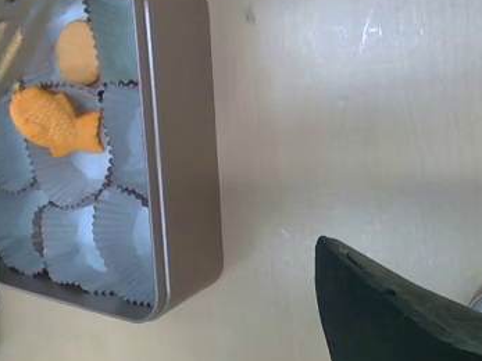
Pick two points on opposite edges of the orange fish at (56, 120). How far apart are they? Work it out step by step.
Real span: about 3.9 cm
Opposite edges: (56, 93), (56, 156)
Span in the image = 156 - 93 = 63 px
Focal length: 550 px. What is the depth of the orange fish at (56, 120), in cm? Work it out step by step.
Depth = focal length * real span / span in the image = 550 * 3.9 / 63 = 34.0 cm
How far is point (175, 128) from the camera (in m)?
0.27
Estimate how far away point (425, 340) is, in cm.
8.3
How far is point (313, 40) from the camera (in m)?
0.26
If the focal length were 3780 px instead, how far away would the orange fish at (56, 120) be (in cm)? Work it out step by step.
Depth = focal length * real span / span in the image = 3780 * 3.9 / 63 = 234.0 cm
